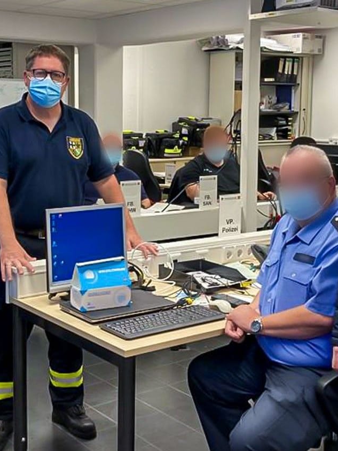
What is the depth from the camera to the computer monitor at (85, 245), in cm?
261.5
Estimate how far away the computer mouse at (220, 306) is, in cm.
259.6
